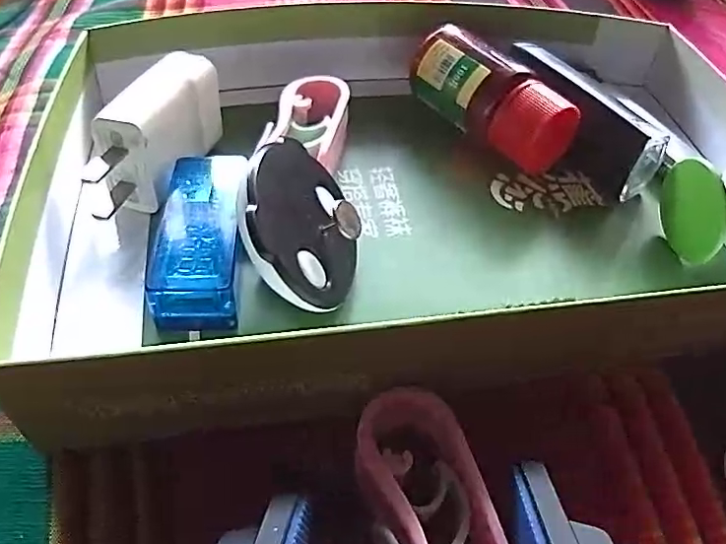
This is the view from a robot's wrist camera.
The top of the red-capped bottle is 33 millimetres above the table.
